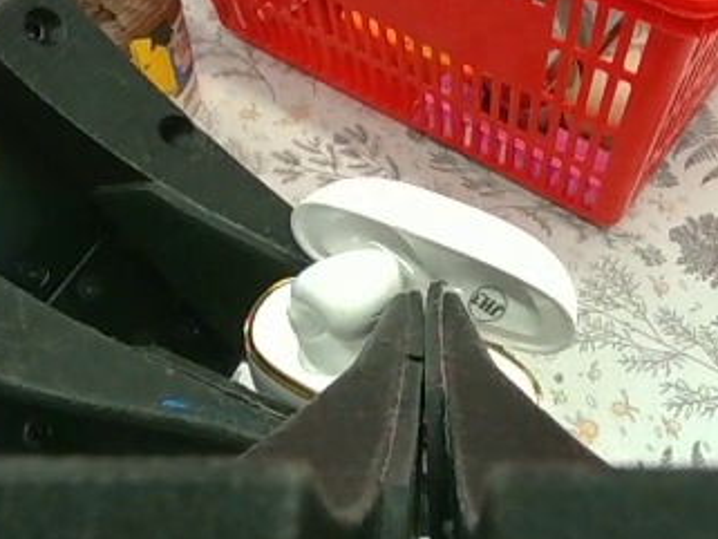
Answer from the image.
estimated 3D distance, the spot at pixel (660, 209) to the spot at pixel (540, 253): 51.2 centimeters
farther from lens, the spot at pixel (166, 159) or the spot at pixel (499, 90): The spot at pixel (499, 90)
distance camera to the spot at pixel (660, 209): 62.2 centimeters
